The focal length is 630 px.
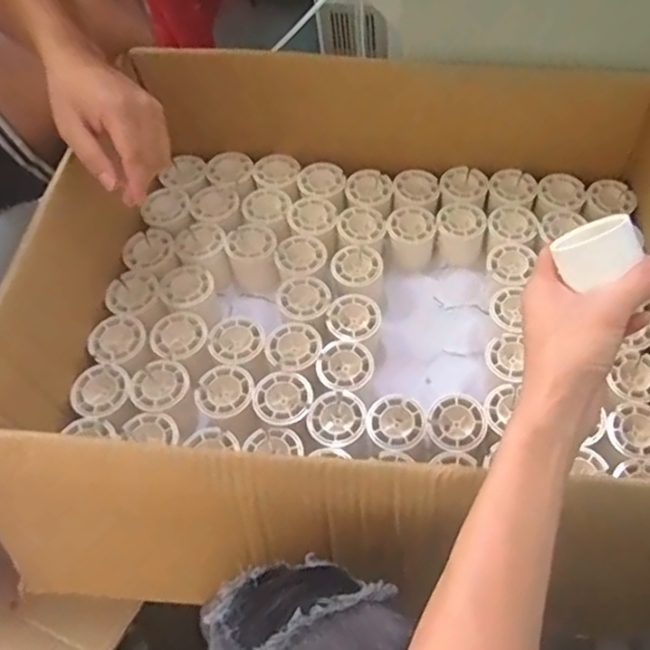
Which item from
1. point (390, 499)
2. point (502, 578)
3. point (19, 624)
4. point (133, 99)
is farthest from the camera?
point (19, 624)

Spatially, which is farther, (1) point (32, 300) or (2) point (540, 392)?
(1) point (32, 300)

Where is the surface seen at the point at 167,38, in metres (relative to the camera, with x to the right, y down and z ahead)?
(-0.285, -0.534, 1.228)

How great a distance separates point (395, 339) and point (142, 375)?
0.259 metres

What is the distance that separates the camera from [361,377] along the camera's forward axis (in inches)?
24.20

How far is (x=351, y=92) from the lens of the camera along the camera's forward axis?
0.705 m

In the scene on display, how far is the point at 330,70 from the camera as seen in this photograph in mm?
681

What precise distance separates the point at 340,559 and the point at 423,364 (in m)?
0.254

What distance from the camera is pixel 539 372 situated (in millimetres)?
342

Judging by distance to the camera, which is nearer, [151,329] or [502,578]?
[502,578]

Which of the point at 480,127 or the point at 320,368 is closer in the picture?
the point at 320,368

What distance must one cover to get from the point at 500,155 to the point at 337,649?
60.0cm

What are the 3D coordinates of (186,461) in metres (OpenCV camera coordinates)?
(-0.091, 0.093, 0.437)

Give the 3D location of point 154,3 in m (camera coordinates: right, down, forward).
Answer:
(-0.300, -0.581, 1.193)

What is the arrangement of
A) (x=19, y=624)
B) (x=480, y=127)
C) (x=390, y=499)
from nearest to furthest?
1. (x=390, y=499)
2. (x=19, y=624)
3. (x=480, y=127)

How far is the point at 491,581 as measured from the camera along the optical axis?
0.306 meters

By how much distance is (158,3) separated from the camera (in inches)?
47.07

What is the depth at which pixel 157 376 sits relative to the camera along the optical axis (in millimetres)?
625

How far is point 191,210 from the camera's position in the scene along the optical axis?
0.732 m

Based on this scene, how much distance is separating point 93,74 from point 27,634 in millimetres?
517

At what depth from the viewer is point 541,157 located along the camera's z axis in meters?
0.727

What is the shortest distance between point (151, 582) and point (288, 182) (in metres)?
0.442

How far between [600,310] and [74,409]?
1.596ft
